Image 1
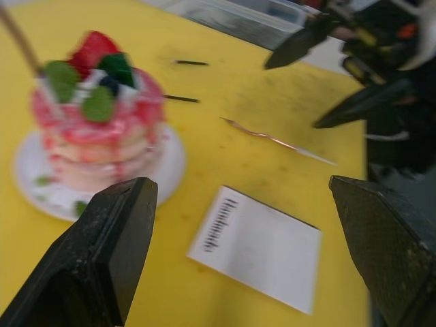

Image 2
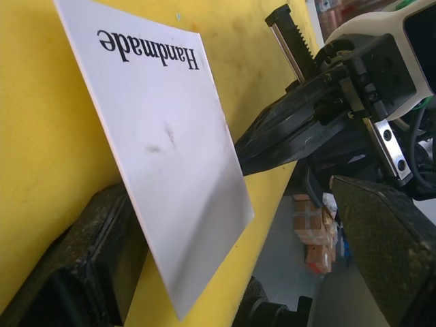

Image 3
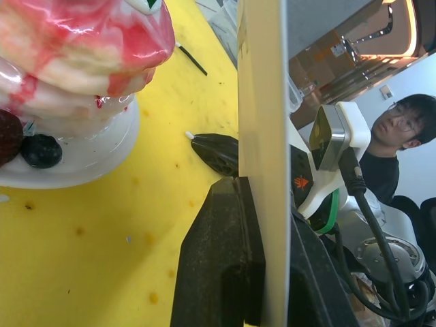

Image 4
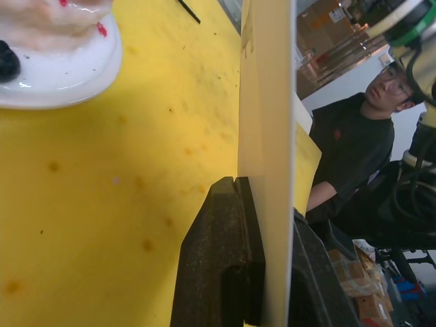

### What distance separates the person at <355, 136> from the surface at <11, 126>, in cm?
about 96 cm

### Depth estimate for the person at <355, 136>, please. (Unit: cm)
about 90 cm

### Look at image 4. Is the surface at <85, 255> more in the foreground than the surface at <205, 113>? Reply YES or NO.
YES

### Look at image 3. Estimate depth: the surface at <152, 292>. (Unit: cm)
about 13 cm

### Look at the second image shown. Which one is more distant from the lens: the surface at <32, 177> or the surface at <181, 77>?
the surface at <181, 77>

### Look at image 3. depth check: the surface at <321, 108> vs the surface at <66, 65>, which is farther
the surface at <321, 108>

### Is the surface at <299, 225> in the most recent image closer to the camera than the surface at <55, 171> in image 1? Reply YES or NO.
YES

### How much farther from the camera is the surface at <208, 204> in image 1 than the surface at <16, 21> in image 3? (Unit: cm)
14 cm

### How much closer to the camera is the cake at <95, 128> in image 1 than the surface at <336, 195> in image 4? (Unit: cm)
75 cm

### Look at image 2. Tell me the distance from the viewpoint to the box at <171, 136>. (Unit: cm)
about 8 cm

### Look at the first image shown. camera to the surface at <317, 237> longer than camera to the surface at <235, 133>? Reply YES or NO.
NO

